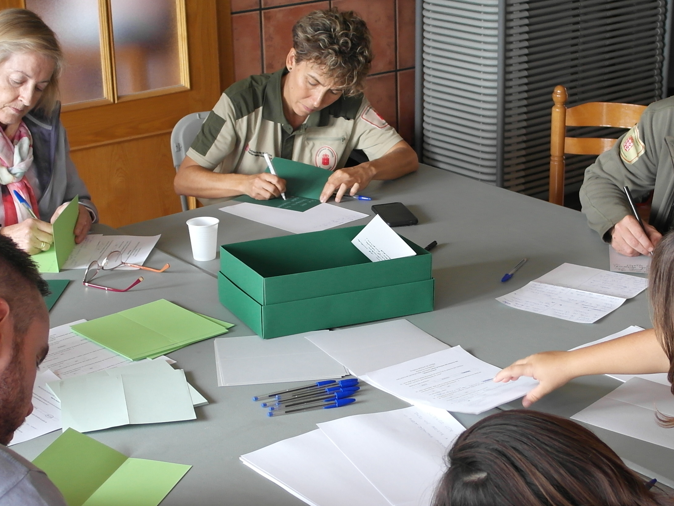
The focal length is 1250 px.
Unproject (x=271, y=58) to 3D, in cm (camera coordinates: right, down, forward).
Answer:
(-25, -74, 476)

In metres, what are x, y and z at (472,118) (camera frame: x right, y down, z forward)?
(0.53, -0.53, 4.89)

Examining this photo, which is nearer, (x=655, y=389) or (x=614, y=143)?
(x=655, y=389)

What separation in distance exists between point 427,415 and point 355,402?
14cm

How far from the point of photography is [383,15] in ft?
16.3

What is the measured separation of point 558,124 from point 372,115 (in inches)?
21.7

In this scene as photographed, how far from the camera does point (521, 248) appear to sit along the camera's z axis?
2912 millimetres

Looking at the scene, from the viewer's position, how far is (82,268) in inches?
111

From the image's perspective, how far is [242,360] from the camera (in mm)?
2332

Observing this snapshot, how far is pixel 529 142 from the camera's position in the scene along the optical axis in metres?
4.94

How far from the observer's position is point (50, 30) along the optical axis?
3.11m

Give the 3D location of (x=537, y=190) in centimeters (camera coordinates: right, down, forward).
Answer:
(82, -26, 508)

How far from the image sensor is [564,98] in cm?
369

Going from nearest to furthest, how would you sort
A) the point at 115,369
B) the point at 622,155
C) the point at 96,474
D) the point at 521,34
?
the point at 96,474, the point at 115,369, the point at 622,155, the point at 521,34

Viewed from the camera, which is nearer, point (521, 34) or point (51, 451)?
point (51, 451)

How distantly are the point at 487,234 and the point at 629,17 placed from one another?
2.44 m

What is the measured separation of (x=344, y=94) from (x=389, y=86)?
1669mm

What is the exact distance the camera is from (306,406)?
2.14m

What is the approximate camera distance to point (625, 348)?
2129 mm

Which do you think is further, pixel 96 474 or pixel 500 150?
pixel 500 150

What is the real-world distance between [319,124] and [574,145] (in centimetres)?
79

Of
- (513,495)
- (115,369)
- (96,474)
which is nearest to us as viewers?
(513,495)

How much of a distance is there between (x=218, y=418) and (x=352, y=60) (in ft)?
4.69
